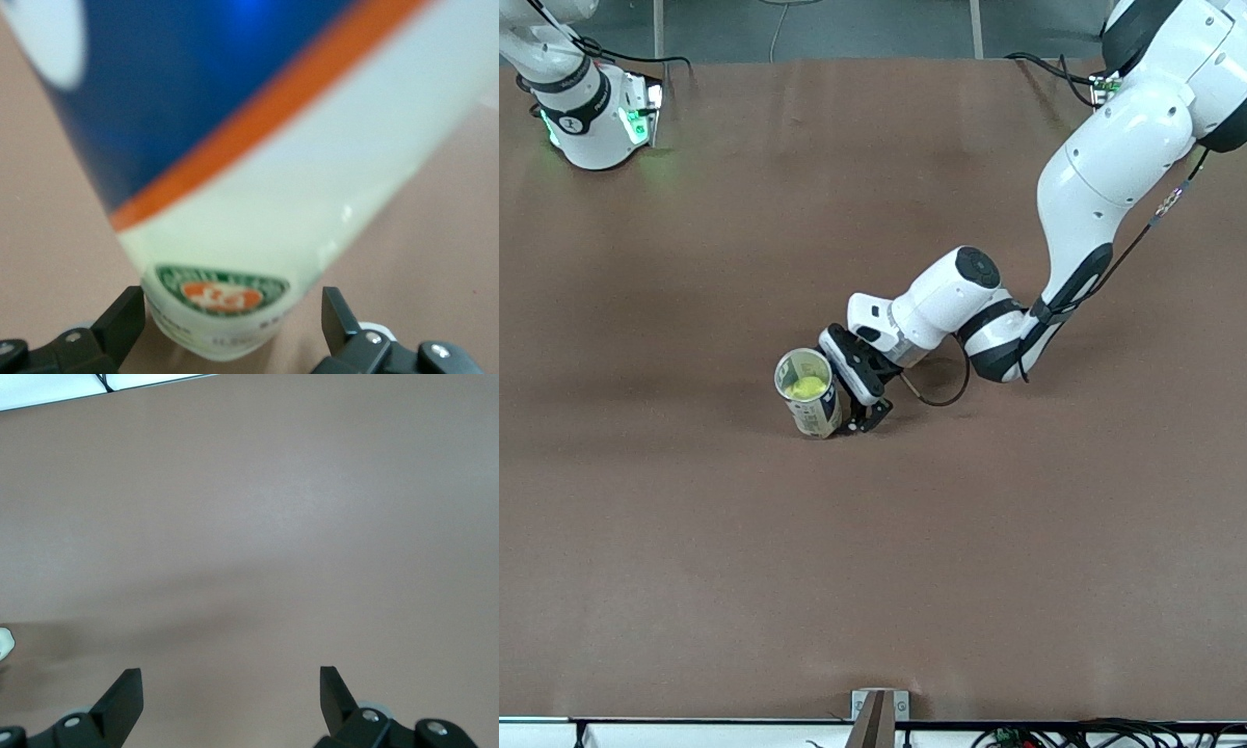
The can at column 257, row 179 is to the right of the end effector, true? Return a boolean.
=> True
